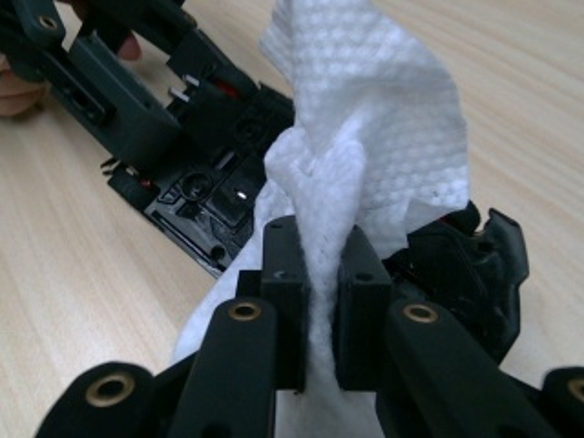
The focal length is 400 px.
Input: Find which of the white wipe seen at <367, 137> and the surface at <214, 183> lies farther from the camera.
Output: The surface at <214, 183>
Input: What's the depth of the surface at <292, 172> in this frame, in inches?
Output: Approximately 3.7 in
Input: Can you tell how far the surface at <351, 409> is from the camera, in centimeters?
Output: Approximately 7.9 cm
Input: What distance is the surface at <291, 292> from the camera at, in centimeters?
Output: Approximately 7.2 cm
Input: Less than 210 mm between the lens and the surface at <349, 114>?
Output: Yes
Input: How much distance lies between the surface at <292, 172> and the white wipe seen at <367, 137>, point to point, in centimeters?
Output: Approximately 1.9 cm
